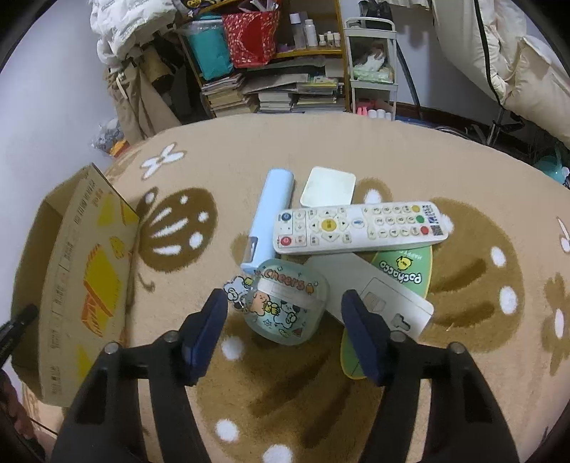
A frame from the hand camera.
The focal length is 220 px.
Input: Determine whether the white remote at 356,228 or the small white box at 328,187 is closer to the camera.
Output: Looks like the white remote.
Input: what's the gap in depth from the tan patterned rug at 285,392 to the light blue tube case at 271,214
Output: Around 0.058 m, I think.
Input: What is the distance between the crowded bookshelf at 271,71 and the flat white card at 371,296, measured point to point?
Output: The distance is about 1.026 m.
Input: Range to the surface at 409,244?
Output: Around 0.148 m.
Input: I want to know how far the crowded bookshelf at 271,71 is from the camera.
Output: Approximately 0.789 m.
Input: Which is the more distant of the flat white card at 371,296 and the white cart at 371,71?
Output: My answer is the white cart.
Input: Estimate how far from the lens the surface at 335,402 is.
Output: 0.122 m from the camera.
